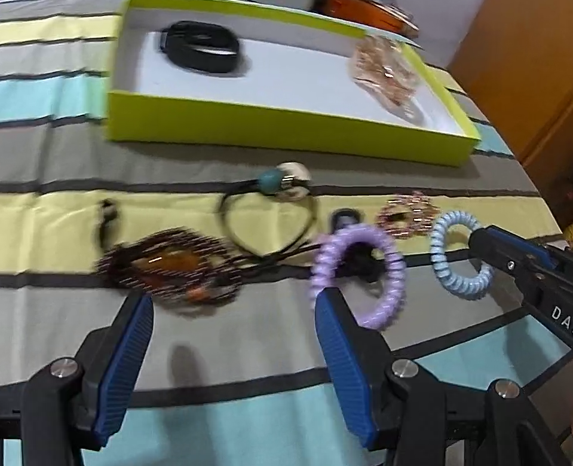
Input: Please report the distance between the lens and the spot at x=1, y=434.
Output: approximately 5.8 cm
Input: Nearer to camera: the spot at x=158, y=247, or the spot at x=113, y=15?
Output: the spot at x=158, y=247
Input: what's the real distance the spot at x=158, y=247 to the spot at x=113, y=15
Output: approximately 24.7 cm
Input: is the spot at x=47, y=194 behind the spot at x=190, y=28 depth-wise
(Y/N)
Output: N
